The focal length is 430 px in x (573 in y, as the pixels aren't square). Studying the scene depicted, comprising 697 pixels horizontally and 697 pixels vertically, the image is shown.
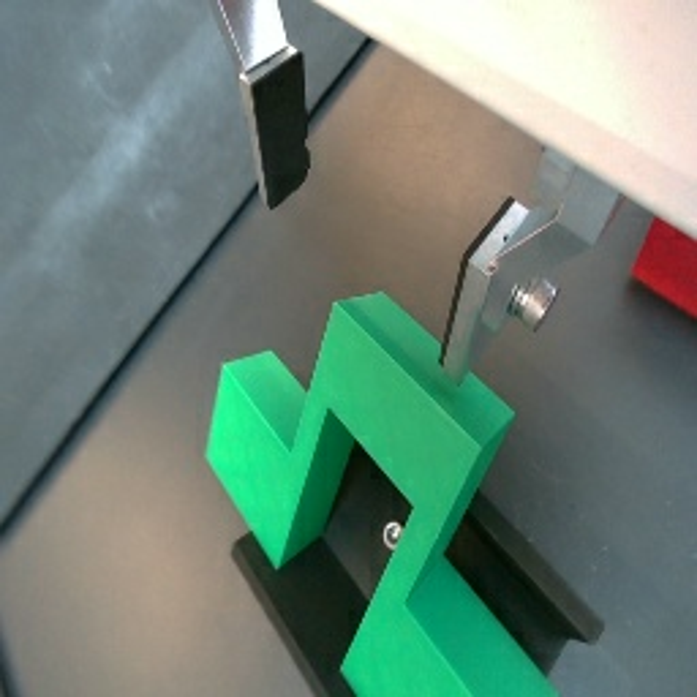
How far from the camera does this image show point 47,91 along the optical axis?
263 mm

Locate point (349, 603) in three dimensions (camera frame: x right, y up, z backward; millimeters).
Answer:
(4, -87, -192)

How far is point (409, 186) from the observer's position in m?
0.270

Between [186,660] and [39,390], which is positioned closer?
[186,660]

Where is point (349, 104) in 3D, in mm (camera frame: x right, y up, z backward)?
(6, 132, -307)

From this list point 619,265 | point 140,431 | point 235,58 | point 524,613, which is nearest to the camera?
point 235,58

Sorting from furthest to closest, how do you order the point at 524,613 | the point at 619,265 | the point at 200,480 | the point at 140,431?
the point at 140,431 > the point at 200,480 > the point at 619,265 > the point at 524,613

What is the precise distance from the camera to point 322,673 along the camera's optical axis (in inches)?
6.54

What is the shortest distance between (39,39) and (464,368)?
0.298 metres

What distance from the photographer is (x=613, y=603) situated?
17.5 centimetres

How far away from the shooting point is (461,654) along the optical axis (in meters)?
0.139

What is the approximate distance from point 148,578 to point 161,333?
11.9cm

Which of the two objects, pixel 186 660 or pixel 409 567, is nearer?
pixel 409 567

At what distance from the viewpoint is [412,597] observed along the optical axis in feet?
0.484

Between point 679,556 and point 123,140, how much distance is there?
343 millimetres

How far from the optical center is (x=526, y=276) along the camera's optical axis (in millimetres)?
102

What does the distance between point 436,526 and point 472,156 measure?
0.194 metres

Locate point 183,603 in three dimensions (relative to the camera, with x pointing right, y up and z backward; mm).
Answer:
(-85, -104, -229)

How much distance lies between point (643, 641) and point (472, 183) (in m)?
0.191

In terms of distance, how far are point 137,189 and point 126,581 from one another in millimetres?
184

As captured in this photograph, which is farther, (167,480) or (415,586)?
(167,480)

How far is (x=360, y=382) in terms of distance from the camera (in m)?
0.145

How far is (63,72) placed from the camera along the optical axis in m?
0.264
